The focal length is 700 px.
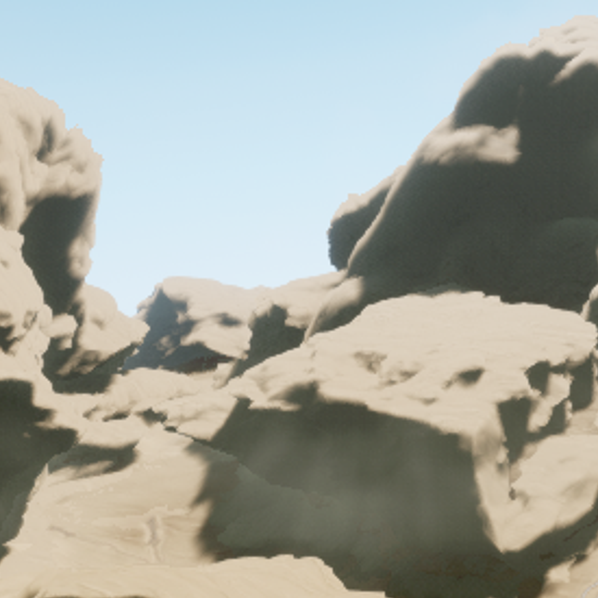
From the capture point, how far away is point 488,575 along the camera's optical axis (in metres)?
40.5

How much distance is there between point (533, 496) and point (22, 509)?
49.8 m

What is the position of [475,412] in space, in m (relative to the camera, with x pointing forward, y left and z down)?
(46.03, -12.24, 7.84)

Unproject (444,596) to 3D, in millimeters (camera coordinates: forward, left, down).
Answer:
(40374, -9000, 18241)

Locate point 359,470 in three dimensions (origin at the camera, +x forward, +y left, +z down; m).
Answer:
(50.54, -4.74, 12.86)

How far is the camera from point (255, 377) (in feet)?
193

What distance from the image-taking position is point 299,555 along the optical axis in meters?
58.3

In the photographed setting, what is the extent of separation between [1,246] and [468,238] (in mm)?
47116

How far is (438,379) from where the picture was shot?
164ft

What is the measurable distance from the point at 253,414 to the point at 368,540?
14.0 meters

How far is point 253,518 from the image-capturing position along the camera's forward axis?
6403 centimetres

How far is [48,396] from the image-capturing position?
5405cm

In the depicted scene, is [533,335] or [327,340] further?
[327,340]

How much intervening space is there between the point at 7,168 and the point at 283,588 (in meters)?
66.6

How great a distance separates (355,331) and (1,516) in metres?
31.2

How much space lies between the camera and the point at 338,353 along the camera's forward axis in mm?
56832

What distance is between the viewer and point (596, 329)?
2150 inches

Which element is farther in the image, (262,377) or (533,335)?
(262,377)

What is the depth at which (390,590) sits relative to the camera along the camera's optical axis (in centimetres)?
4453

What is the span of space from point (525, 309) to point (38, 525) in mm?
54795
